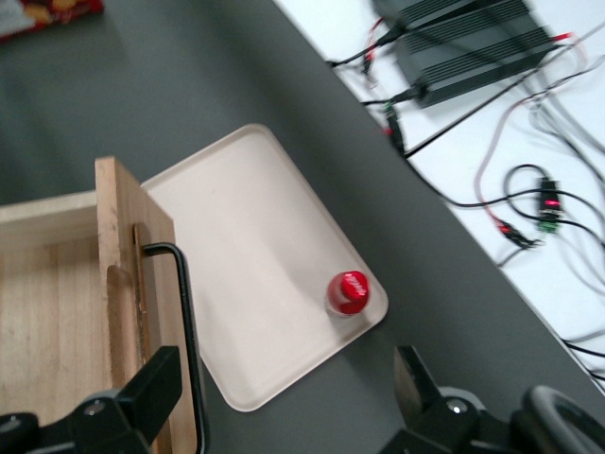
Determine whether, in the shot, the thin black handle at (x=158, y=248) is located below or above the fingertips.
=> Above
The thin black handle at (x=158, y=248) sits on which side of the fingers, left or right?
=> Left
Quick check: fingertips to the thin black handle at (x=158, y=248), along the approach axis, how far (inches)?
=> 5.2 inches
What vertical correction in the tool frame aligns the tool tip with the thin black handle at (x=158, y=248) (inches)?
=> 0.8 inches up
